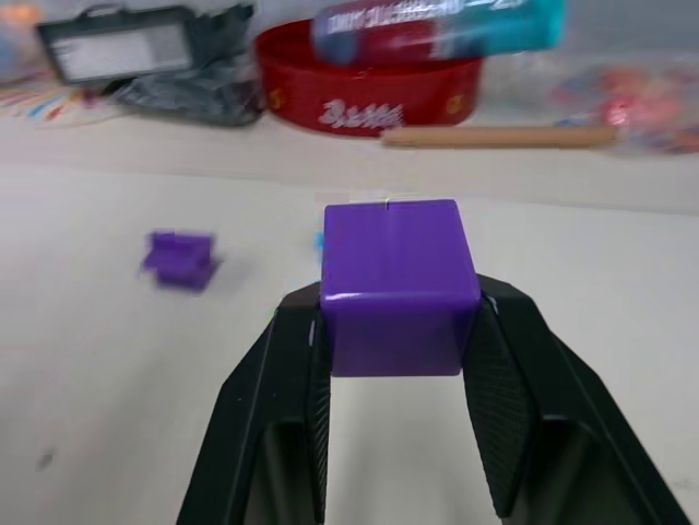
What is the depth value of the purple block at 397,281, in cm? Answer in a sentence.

Along the camera's viewing axis, the purple block at 397,281 is 7.8 centimeters out.

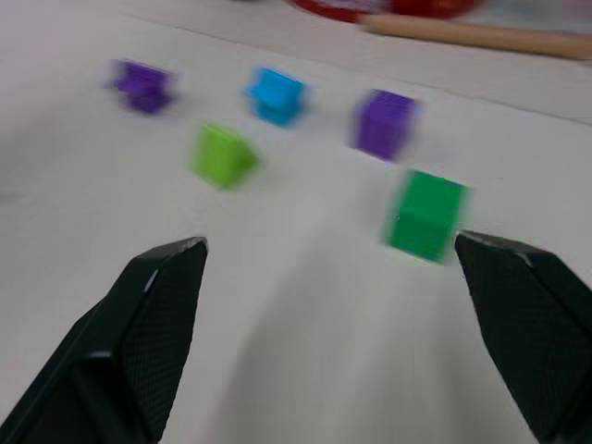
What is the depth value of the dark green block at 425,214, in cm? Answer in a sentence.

Along the camera's viewing axis, the dark green block at 425,214 is 16.4 centimeters out.

